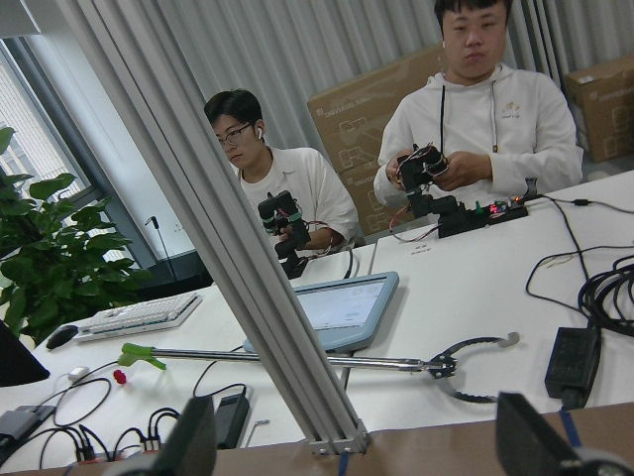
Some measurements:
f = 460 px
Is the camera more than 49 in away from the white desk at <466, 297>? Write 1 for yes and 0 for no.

0

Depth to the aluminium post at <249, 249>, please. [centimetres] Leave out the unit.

42.5

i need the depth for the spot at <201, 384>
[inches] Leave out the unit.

36.5

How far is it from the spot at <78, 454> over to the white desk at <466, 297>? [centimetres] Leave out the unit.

74.0

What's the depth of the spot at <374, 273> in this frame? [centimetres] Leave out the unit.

104.6

